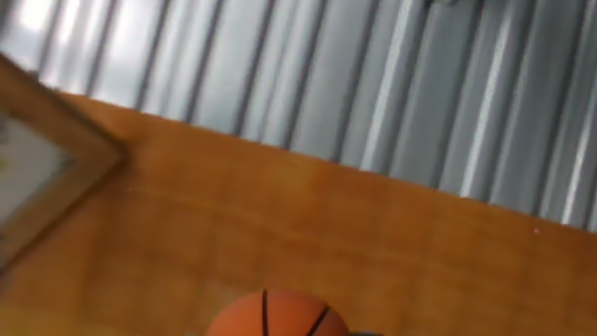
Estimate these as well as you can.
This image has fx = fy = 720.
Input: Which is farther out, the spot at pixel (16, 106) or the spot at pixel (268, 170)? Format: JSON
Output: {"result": "spot at pixel (268, 170)"}
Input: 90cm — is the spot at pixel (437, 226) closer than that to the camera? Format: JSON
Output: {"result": true}
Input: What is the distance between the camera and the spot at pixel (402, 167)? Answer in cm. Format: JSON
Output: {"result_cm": 55.4}
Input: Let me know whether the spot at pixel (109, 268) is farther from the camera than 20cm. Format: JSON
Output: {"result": true}
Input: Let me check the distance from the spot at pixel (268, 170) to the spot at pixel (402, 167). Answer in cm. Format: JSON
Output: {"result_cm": 10.3}
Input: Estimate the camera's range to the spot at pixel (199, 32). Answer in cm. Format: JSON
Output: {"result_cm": 55.1}
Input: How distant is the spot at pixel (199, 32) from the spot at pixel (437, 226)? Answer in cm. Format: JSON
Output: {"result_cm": 23.4}
